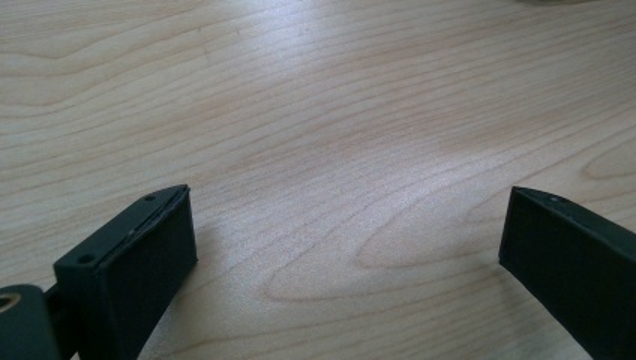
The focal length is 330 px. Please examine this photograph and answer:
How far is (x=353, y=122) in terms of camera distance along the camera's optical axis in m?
0.122

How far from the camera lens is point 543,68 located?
140 millimetres

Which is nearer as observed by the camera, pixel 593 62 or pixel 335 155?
pixel 335 155

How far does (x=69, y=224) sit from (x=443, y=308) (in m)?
0.115

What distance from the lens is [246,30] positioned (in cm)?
14.3

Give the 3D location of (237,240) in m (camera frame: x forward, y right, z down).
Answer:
(0.099, -0.024, 0.019)

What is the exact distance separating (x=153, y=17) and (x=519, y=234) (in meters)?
0.165

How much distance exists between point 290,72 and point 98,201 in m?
0.083

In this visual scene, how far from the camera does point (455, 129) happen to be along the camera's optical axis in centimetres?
12.2

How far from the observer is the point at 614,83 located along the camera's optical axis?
13.7cm

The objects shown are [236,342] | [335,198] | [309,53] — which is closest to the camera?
[236,342]

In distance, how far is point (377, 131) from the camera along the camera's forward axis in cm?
12.0

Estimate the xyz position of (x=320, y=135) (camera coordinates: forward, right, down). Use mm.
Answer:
(118, 1, -16)

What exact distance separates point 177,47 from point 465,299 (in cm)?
14.3

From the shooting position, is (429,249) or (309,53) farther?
(309,53)

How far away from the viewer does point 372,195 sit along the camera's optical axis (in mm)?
108

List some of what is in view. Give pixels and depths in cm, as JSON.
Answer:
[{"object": "table", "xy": [315, 96], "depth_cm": 12.7}]

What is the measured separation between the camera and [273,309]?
9.0cm
